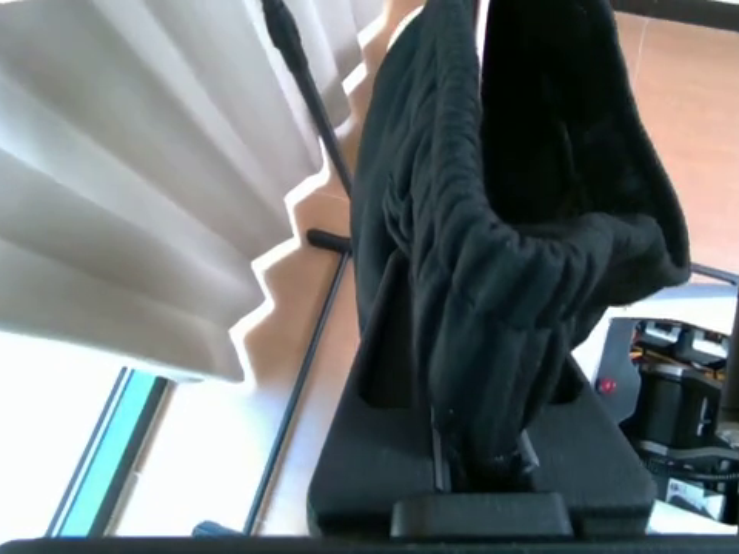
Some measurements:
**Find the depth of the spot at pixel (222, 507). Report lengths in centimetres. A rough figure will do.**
It's roughly 121 cm from the lens.

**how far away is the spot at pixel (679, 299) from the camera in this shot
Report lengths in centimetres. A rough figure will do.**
It's 100 cm away.

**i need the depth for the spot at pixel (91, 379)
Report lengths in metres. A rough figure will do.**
It's roughly 1.22 m from the lens.

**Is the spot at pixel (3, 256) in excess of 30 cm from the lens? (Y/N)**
Y.

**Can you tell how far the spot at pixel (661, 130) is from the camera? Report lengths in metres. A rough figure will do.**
Roughly 1.32 m.

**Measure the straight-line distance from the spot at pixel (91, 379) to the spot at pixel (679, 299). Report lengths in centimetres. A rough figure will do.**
I get 132 cm.

